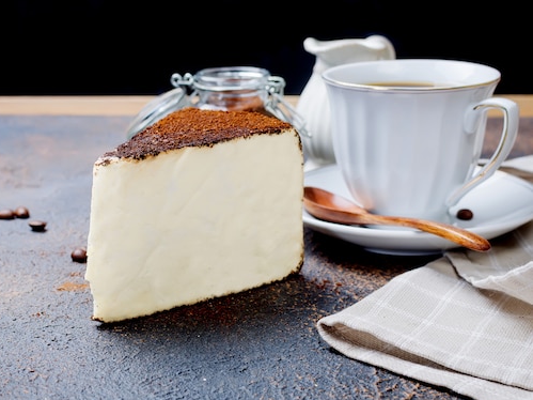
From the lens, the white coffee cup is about 53.2 centimeters away.
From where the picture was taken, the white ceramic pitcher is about 66.5 centimeters away.
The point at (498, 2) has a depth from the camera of 86.3 centimeters.
